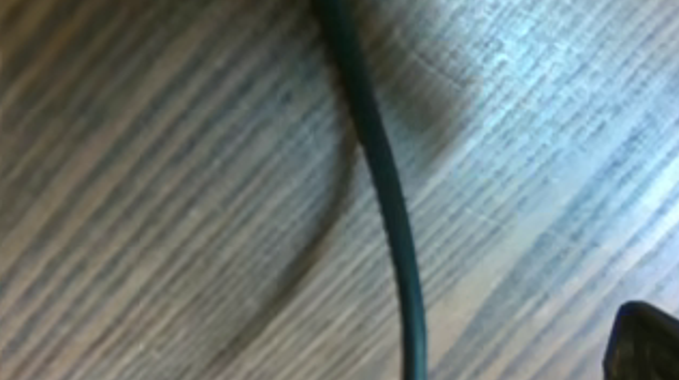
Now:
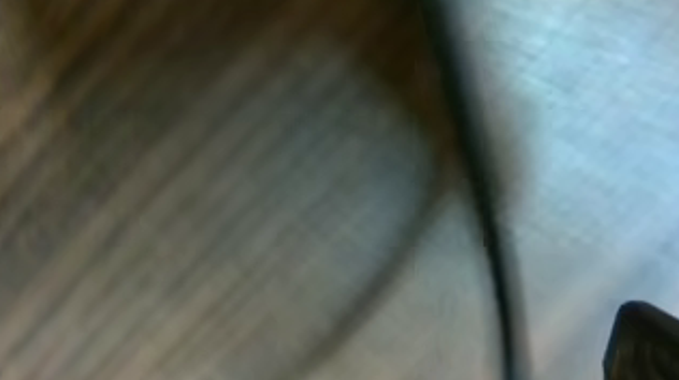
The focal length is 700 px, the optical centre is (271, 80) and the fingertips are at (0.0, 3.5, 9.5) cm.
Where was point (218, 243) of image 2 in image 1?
[146, 230]
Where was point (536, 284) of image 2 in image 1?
[442, 265]
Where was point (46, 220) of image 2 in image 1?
out of view
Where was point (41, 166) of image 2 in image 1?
out of view
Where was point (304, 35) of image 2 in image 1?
[218, 38]
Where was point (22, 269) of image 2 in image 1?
out of view
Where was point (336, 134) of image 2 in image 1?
[251, 128]
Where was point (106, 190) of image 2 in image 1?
[40, 181]
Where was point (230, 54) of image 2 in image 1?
[147, 60]
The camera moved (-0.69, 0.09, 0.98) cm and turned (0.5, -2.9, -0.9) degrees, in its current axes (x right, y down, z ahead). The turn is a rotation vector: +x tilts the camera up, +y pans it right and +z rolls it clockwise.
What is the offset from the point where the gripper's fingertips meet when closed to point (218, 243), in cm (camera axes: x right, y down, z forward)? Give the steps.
In image 1: (146, 230)
Lens distortion: small
Corrected for the turn = (146, 230) rotated by (-0.5, 2.9, 0.9) degrees = (180, 234)
Disparity in x = 180 - 218 = -38 px
Pixels from centre = 180 - 271 = -91 px
Depth = (focal length * move right - pixels from centre * move ahead) / disparity = (700 * (-0.69) - (-91) * 0.98) / (-38) = (-483 - (-89.18)) / (-38) = -393.82 / (-38) = 10.4 cm
Right of the camera = (x - centre x) * depth / focal length = (218 - 271) * 10.4 / 700 = -0.8 cm
Down from the camera = (y - centre y) * depth / focal length = (243 - 80) * 10.4 / 700 = 2.4 cm
Offset = (right, down, depth) - fingertips = (-0.8, 2.4, 10.4) - (0.0, 3.5, 9.5) = (-0.8, -1.1, 0.9) cm
Is that point where the fingertips would close? maybe
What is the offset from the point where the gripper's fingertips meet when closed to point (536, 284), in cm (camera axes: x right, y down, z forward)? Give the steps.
In image 1: (442, 265)
Lens distortion: small
Corrected for the turn = (442, 265) rotated by (-0.5, 2.9, 0.9) degrees = (477, 277)
Disparity in x = 477 - 536 = -59 px
Pixels from centre = 477 - 271 = 206 px
Depth = (focal length * move right - pixels from centre * move ahead) / disparity = (700 * (-0.69) - 206 * 0.98) / (-59) = (-483 - 201.88) / (-59) = -684.88 / (-59) = 11.6 cm
Right of the camera = (x - centre x) * depth / focal length = (536 - 271) * 11.6 / 700 = 4.4 cm
Down from the camera = (y - centre y) * depth / focal length = (284 - 80) * 11.6 / 700 = 3.4 cm
Offset = (right, down, depth) - fingertips = (4.4, 3.4, 11.6) - (0.0, 3.5, 9.5) = (4.4, -0.1, 2.1) cm
Is that point where the fingertips would close? no
